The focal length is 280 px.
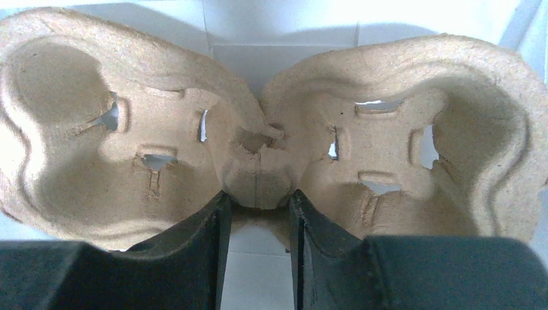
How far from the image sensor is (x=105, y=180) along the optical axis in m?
0.149

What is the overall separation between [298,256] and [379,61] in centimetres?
8.0

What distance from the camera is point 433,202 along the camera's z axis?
0.475ft

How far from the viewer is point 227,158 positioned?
0.129m

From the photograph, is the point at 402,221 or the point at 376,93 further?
the point at 402,221

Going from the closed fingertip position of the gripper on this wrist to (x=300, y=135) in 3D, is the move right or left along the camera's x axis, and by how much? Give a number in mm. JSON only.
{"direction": "right", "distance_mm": 20}

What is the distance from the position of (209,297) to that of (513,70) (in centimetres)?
13.6

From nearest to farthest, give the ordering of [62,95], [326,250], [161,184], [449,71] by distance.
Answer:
[326,250]
[449,71]
[62,95]
[161,184]

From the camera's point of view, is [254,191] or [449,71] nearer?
[449,71]

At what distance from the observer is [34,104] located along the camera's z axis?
12.1 centimetres

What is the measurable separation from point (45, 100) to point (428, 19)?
171 mm

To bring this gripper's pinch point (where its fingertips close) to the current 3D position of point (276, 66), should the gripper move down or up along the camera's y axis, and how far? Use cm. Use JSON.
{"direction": "up", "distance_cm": 6.2}

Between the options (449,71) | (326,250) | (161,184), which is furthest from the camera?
(161,184)

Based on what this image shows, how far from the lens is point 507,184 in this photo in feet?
0.384

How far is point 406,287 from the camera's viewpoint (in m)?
0.031

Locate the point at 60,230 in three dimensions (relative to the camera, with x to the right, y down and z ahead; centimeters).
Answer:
(-10.3, 3.5, 13.3)

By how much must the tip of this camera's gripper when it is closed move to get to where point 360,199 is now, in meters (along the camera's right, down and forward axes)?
(0.054, 0.005, 0.001)

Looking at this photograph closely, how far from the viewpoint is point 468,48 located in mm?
102

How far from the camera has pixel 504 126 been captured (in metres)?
0.113

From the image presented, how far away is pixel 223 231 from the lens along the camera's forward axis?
11.8 cm

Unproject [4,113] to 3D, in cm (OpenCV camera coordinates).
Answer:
(-11.5, -1.9, 11.8)

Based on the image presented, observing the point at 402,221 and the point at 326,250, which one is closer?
the point at 326,250

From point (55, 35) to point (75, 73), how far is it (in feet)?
0.069

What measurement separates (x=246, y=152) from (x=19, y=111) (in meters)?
0.098

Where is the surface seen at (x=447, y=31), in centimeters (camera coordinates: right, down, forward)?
(7.5, -5.4, 12.0)

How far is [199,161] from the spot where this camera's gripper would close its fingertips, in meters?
0.038
